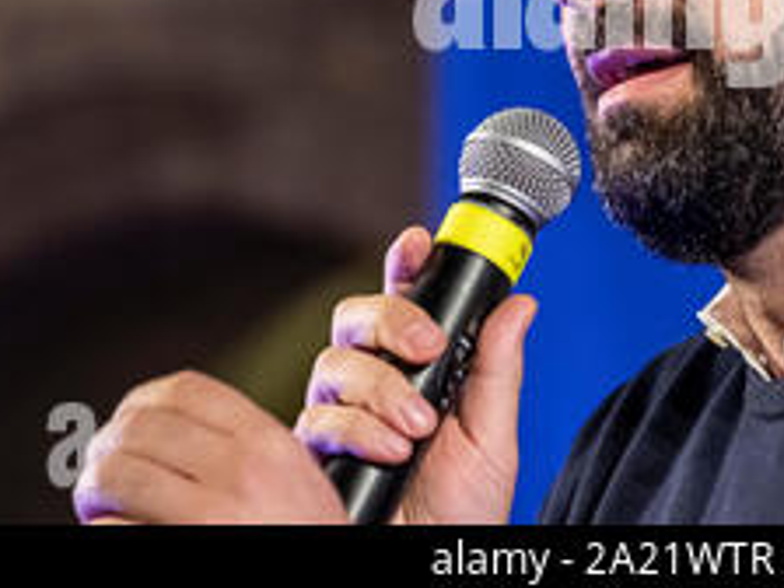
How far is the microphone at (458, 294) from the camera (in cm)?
145.8
